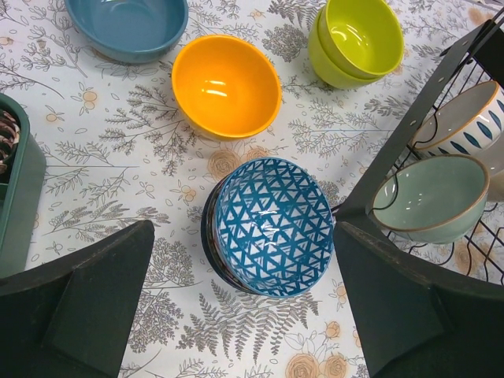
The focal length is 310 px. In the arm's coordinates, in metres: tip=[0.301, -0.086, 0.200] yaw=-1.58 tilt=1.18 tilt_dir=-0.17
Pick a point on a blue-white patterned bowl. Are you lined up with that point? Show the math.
Blue-white patterned bowl: pixel (272, 214)
Where the gripper would land if lowered straight down: (184, 254)
Gap right in the image ≈ 0.078 m
Gap up in the image ≈ 0.038 m
Image right, in the arm's axes = (cos(yaw), sin(yaw)) = (cos(-1.58), sin(-1.58)) = (-0.009, -1.000)
Image up, in the arm's axes = (-sin(yaw), cos(yaw)) = (1.000, -0.009)
Move = gap right · image right + gap up · image up = 0.078 · (-0.009, -1.000) + 0.038 · (1.000, -0.009) = (0.037, -0.078) m
Goal = tip + move = (0.301, -0.086) + (0.037, -0.078) = (0.338, -0.164) m
Length of the move = √(0.037² + (-0.078)²) = 0.086 m
Lined up (within 0.02 m)? 0.086 ≥ 0.02, so no
